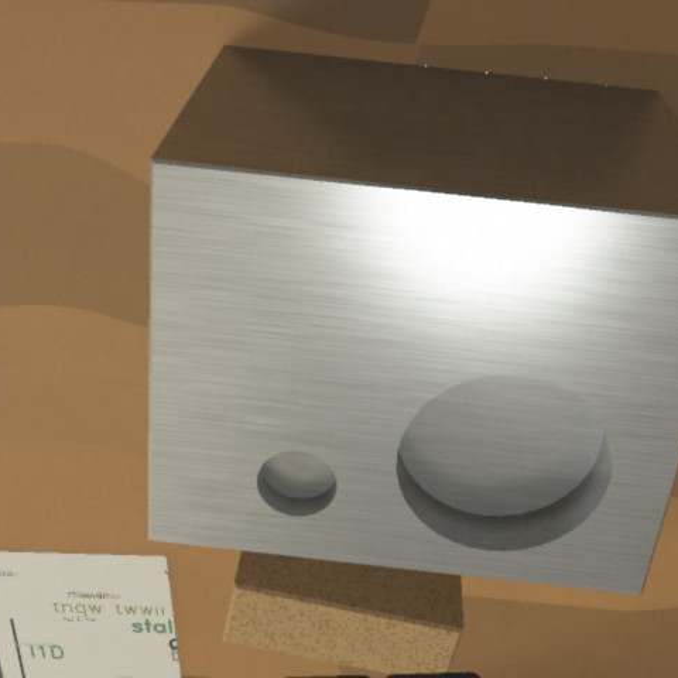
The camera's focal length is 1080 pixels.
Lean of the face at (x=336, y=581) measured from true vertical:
0°
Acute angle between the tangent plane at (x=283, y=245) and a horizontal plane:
0°
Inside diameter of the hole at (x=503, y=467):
3 cm
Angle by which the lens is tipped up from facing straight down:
29°
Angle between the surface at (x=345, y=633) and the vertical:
90°
